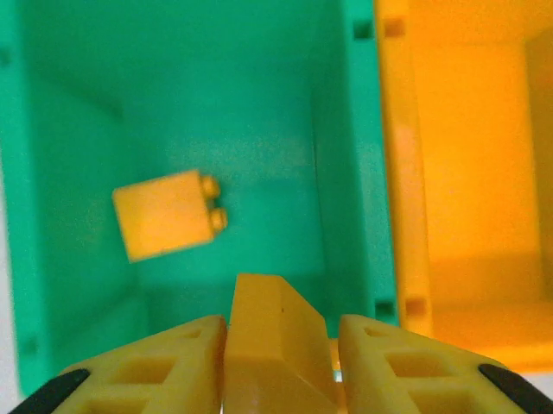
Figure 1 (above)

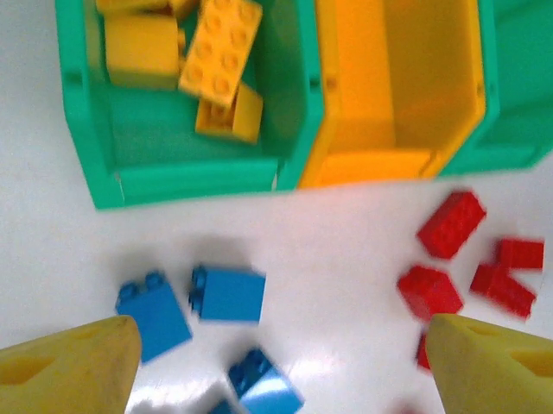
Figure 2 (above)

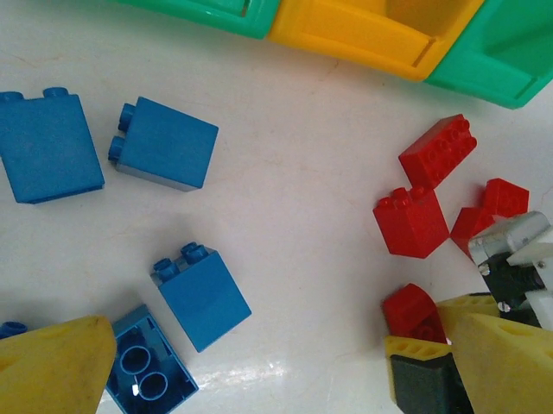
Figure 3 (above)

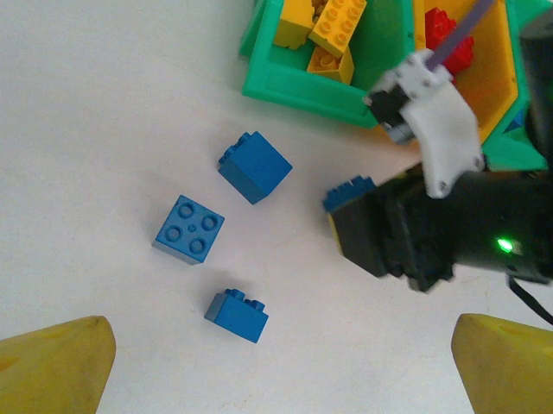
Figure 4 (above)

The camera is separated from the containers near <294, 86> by 25.8 cm.
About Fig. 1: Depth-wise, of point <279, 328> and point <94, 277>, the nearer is point <279, 328>.
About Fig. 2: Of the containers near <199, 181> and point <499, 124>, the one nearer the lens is the containers near <199, 181>.
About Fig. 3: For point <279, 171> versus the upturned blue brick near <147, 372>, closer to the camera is the upturned blue brick near <147, 372>.
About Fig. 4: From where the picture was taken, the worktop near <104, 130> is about 23.4 cm away.
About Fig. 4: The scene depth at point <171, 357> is 22.2 cm.
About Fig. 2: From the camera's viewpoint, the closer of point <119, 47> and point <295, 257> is point <119, 47>.
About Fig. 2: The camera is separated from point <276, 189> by 21.9 cm.
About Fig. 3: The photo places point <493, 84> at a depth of 25.8 cm.
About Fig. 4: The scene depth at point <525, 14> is 36.7 cm.
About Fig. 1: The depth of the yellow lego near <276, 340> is 7.5 cm.
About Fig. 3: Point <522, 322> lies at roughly 16.4 cm from the camera.
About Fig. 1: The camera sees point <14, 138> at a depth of 10.2 cm.
